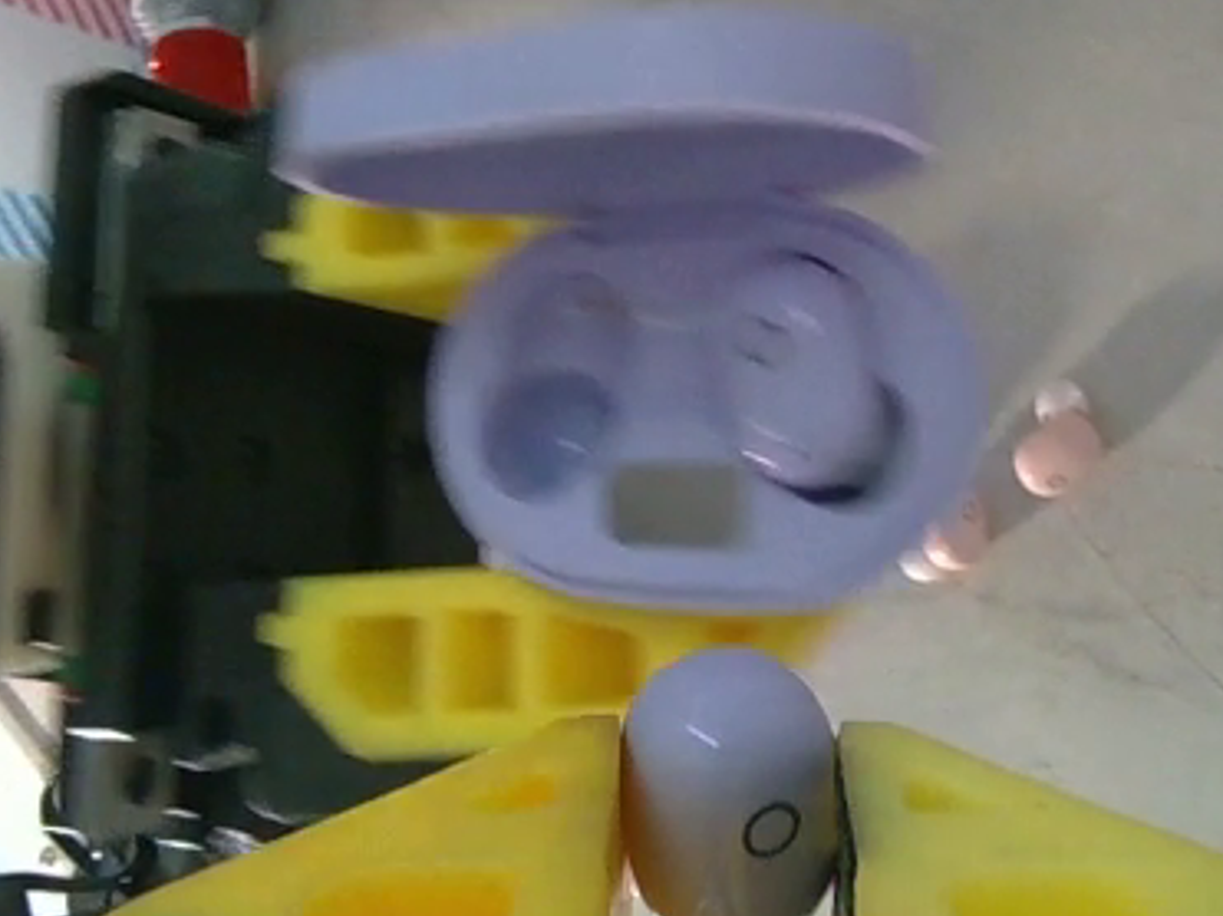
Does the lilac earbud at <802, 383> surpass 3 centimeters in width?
no
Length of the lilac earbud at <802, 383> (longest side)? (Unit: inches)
0.9
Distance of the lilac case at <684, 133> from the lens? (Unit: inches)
4.0
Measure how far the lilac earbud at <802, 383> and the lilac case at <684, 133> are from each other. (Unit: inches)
1.1
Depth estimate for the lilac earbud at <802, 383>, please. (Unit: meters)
0.120
